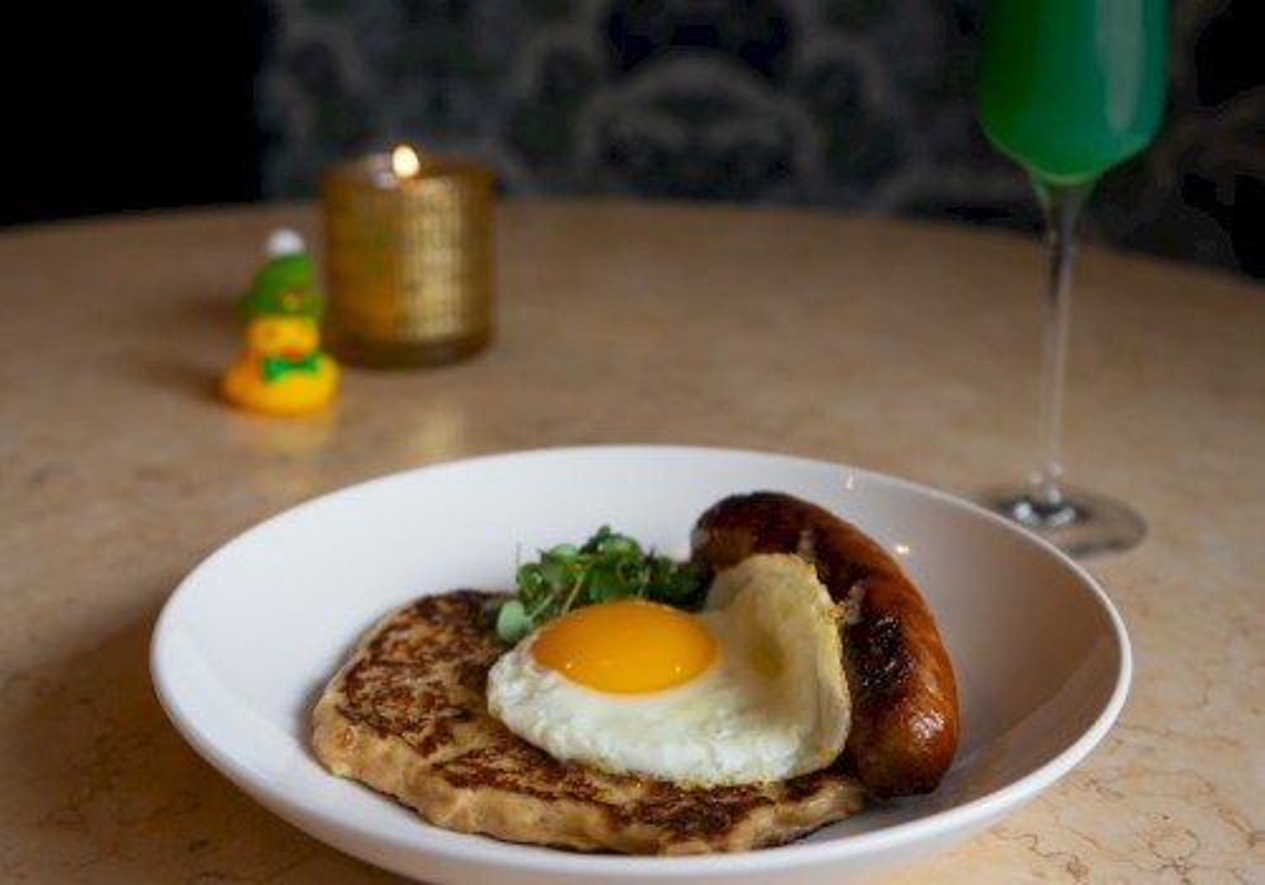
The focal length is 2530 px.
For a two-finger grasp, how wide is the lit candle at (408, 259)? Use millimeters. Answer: Around 65 mm, I'd say.
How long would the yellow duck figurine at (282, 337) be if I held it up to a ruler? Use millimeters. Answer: That's around 68 mm.
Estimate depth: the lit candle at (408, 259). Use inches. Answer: Somewhere near 39.1 in.
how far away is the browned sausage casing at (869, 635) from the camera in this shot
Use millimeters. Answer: Somewhere near 638 mm.
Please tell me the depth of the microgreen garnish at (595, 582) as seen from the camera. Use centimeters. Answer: That's 70.6 cm.
